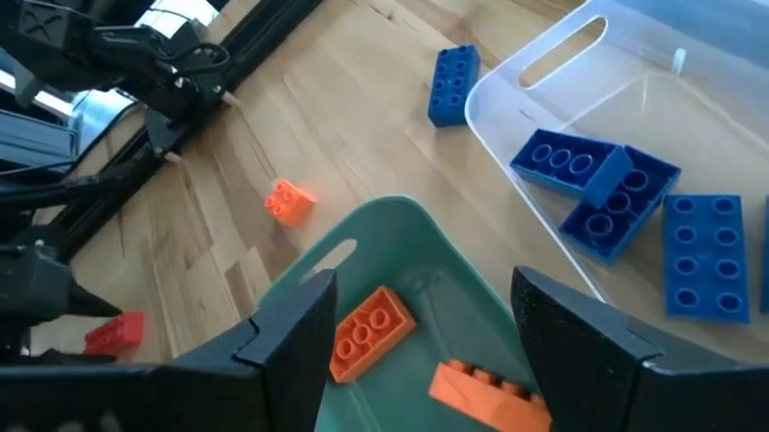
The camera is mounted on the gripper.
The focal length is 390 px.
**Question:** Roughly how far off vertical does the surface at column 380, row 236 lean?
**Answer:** 13 degrees

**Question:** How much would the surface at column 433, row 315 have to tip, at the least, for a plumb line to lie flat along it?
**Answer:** 88 degrees

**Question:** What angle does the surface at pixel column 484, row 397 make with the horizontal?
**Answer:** 3 degrees

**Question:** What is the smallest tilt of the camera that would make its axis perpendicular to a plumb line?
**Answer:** 55 degrees

